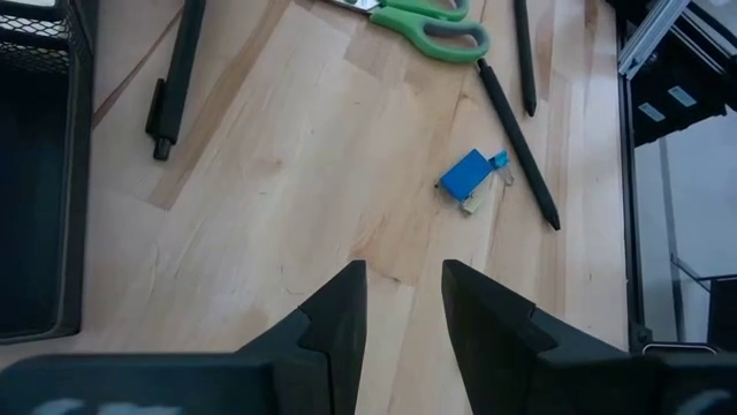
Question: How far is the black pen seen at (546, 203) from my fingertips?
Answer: Around 207 mm.

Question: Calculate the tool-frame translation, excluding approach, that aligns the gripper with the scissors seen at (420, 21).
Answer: Right by 25 mm / up by 93 mm.

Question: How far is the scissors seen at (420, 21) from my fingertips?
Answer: Around 227 mm.

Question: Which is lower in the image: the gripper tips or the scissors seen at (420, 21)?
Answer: The gripper tips.

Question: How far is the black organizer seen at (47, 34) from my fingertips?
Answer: Around 167 mm.

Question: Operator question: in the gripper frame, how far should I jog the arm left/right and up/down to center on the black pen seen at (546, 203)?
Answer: Right by 119 mm / down by 34 mm.

